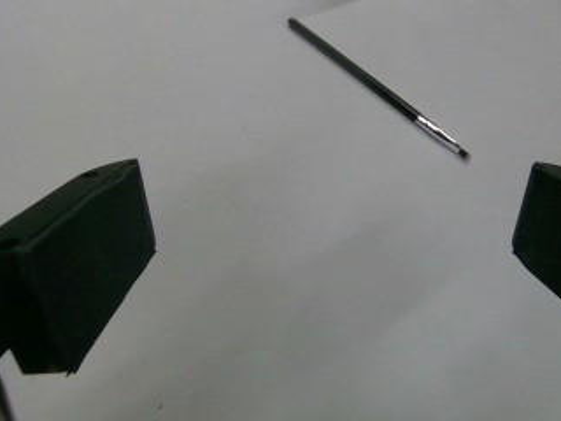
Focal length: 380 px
Looking at this photo, what's the depth of the spot at (99, 402)? -> 14.3 centimetres
What depth does the camera see the spot at (398, 127) at? -> 21.4 centimetres
dist the spot at (246, 86) to the spot at (549, 97)? -> 19.2 centimetres
Find the distance between the spot at (191, 125) and the camera. -> 21.2 centimetres
Give me the range from the camera to the spot at (474, 213). -> 18.5 centimetres
Using depth, how far is the spot at (99, 402) from the spot at (398, 127)? -> 19.1 centimetres
At what distance from the camera does the spot at (319, 344) appear? -> 15.3 centimetres
Please estimate how far the spot at (319, 344) lies from the spot at (474, 213). -> 10.3 centimetres
